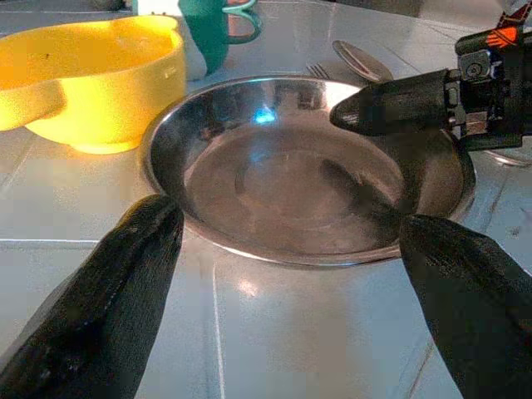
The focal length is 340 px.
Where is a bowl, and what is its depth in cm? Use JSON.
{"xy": [276, 184], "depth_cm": 19.4}
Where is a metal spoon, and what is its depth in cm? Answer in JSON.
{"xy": [362, 64], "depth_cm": 30.0}
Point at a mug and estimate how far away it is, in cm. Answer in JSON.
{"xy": [204, 18], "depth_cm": 25.6}
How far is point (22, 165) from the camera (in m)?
0.19
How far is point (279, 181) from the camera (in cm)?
19.7
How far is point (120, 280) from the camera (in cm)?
6.3
